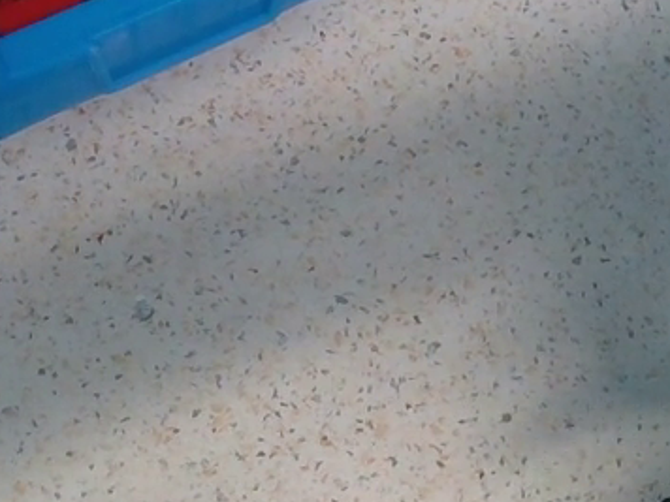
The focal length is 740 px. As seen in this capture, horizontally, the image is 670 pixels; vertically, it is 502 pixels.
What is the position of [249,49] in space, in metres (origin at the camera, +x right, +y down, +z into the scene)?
(-0.036, -0.082, 0.301)

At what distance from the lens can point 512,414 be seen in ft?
0.894

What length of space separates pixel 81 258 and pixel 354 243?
0.102 metres

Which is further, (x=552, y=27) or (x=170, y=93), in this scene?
(x=552, y=27)

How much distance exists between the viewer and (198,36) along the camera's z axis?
26.3 cm

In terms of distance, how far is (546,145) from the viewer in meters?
0.312

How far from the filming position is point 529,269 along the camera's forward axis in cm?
29.2

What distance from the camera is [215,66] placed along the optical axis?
0.970 ft

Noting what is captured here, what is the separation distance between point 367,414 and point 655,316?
124 millimetres

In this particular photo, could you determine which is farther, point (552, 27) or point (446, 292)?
point (552, 27)

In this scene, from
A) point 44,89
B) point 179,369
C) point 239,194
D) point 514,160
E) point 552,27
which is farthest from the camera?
point 552,27

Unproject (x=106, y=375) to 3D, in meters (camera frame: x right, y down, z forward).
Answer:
(-0.080, 0.043, 0.250)

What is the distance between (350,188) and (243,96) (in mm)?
57

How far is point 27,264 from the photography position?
25.7cm

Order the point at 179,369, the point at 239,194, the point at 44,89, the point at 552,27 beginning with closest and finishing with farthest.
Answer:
1. the point at 44,89
2. the point at 179,369
3. the point at 239,194
4. the point at 552,27

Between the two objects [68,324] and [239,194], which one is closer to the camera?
[68,324]

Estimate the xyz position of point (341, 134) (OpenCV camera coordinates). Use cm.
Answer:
(0.2, -4.7, 29.6)

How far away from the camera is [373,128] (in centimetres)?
30.0

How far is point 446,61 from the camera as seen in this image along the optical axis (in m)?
0.316

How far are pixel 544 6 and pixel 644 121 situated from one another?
0.067 meters

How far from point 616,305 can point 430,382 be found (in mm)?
84

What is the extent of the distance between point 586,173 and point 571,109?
0.030 metres

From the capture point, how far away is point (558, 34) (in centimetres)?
33.1
